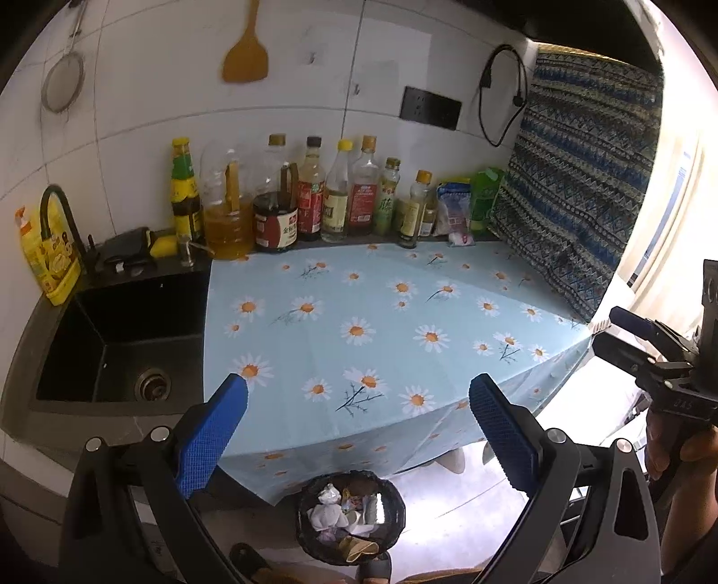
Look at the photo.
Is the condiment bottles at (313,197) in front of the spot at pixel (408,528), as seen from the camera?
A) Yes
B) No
A
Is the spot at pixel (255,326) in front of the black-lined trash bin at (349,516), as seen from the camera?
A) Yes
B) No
A
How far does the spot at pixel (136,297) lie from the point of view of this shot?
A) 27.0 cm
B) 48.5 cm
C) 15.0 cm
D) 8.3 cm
B
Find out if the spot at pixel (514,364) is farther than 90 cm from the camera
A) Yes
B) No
B
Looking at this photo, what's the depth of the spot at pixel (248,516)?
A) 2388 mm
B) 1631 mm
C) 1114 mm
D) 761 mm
D
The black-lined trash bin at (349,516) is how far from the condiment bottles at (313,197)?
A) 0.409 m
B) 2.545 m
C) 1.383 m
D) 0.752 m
D
